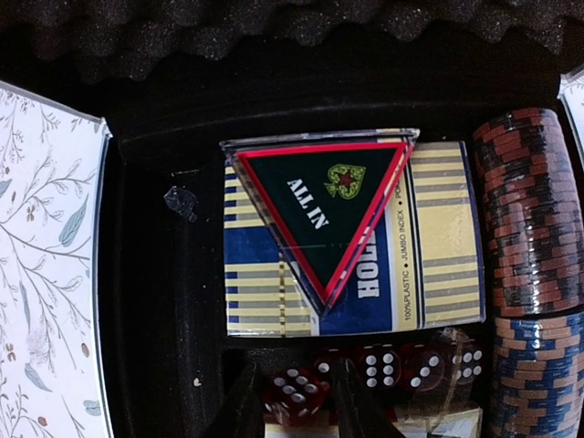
Q1. Looking at this photo, what's the depth of the red die near column 295, row 397 (centimetres)? Tell me briefly.
A1. 9.2 centimeters from the camera.

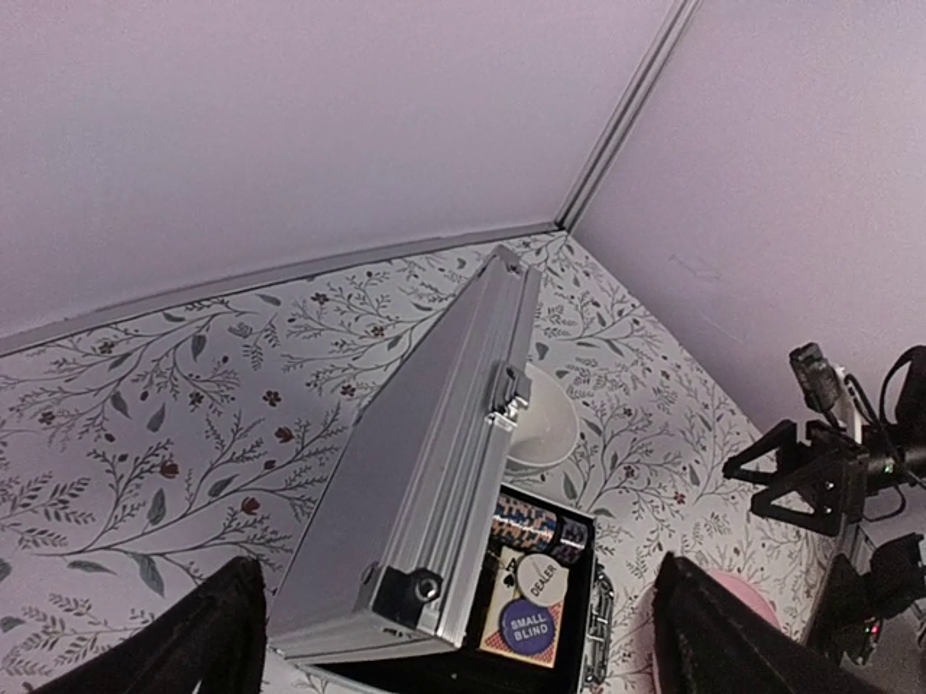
Q2. Looking at this photo, what's the depth of the white round button (centimetres)? Tell me briefly.
A2. 36.3 centimeters from the camera.

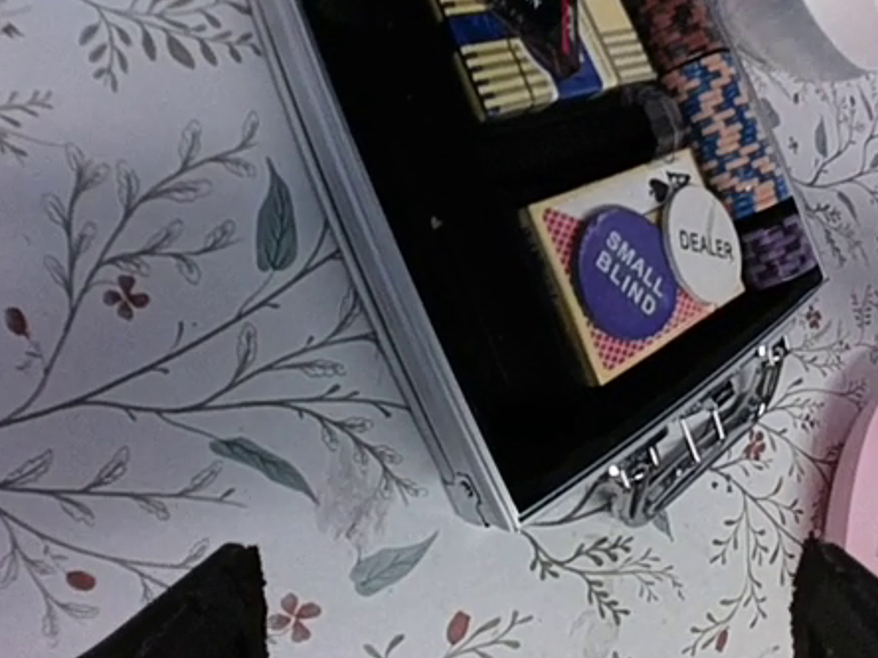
Q3. Looking at this photo, what's the depth of the white round button (centimetres)? Tell me briefly.
A3. 25.1 centimeters from the camera.

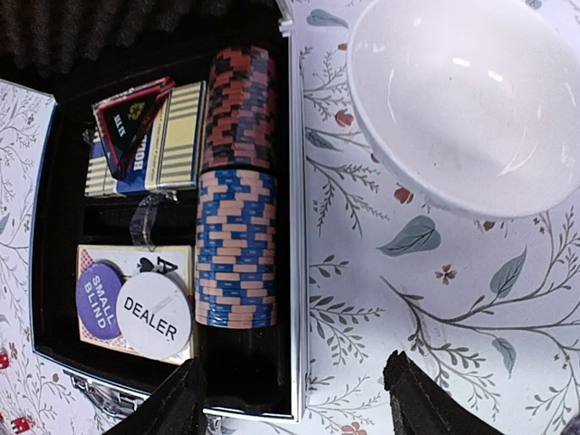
Q4. Looking at this photo, what's the depth of the white bowl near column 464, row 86 (centimetres)? Tell me briefly.
A4. 14.7 centimeters from the camera.

